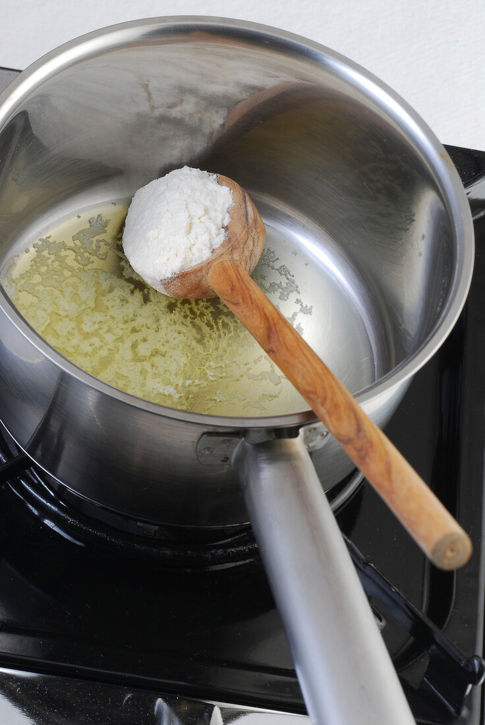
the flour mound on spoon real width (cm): 4.4
